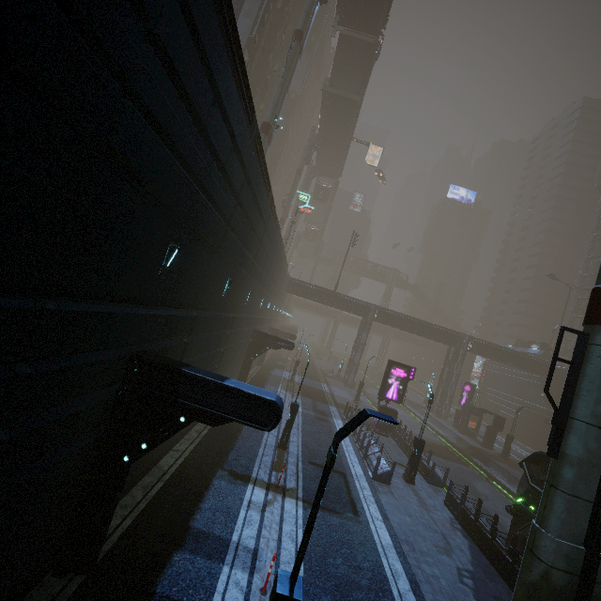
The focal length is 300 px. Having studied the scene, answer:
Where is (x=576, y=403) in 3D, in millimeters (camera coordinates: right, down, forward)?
(7191, 2683, 7840)

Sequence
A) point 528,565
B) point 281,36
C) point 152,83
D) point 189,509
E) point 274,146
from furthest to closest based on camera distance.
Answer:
point 274,146, point 281,36, point 189,509, point 528,565, point 152,83

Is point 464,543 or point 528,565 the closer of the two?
point 528,565

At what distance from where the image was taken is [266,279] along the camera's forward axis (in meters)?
22.5

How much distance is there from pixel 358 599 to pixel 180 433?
30.2ft

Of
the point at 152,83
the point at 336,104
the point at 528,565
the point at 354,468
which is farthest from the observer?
the point at 336,104

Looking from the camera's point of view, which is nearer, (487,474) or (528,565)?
(528,565)

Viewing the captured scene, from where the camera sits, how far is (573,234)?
72750 mm

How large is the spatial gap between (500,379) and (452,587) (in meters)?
51.3

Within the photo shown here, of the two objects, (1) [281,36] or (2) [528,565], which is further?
(1) [281,36]

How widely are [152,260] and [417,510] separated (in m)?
15.9

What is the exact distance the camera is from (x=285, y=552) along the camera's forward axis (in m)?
9.10

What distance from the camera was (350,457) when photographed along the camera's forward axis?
704 inches

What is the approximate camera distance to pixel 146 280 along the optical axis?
681 cm

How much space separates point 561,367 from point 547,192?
194 feet

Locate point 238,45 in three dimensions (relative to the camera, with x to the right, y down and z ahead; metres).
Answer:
(-1.65, -6.83, 8.05)

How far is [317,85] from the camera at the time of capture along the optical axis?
252 ft

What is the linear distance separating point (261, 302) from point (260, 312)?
161 centimetres

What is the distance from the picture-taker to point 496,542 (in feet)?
40.1

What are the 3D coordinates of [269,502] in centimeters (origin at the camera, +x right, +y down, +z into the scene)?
(-117, 751, 1115)

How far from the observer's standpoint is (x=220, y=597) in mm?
7094

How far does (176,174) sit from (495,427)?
38.0 meters

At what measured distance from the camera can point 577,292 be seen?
5584cm
